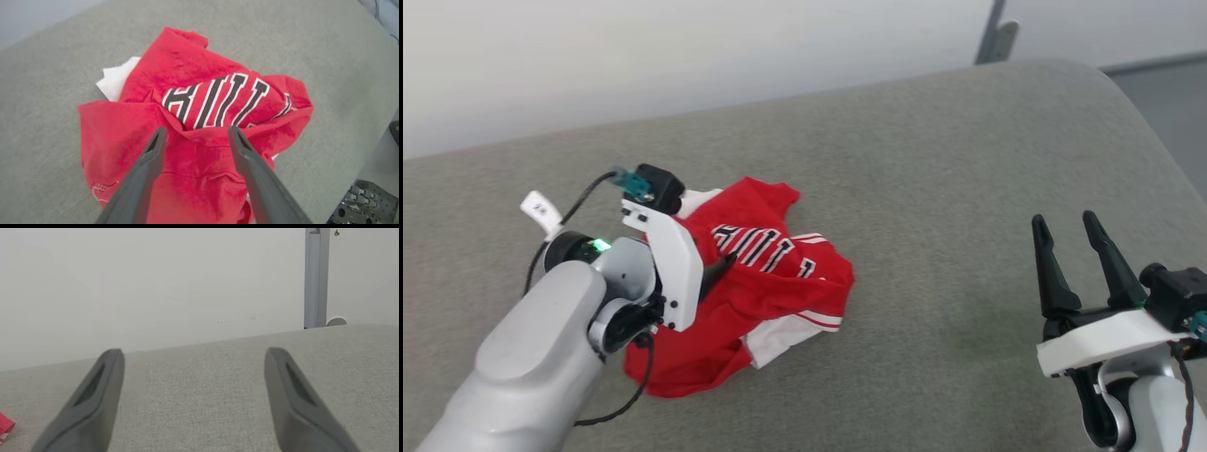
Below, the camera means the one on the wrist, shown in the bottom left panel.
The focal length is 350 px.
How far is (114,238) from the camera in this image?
1.868 ft

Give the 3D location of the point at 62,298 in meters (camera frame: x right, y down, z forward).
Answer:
(-0.246, -0.074, 0.610)

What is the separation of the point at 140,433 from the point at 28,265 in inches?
15.51

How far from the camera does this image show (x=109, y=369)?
100mm

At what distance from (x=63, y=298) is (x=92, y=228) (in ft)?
0.456

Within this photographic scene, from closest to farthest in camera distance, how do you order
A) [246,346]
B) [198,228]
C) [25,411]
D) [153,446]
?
[153,446]
[25,411]
[246,346]
[198,228]

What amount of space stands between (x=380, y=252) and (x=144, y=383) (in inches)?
21.32

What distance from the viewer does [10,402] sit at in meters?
0.417

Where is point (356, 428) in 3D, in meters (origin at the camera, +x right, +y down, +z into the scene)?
(0.142, 0.079, 0.331)

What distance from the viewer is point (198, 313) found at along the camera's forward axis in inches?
25.78

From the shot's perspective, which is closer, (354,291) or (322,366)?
(322,366)

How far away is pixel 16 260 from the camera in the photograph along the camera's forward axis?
56.6 cm

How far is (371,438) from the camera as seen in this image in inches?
12.57

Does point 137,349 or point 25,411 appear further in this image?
point 137,349

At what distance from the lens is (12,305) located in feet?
1.983

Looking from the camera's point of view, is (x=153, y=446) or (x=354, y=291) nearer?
(x=153, y=446)

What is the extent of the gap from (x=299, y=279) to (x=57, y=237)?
437 millimetres

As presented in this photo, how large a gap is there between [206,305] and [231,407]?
0.314 m

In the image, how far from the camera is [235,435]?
1.097 ft

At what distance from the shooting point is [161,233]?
57.4cm

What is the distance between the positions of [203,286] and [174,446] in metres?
0.361

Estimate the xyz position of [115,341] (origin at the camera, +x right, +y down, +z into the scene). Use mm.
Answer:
(-161, 2, 662)

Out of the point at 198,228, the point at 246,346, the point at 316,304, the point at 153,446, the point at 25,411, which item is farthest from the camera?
the point at 316,304
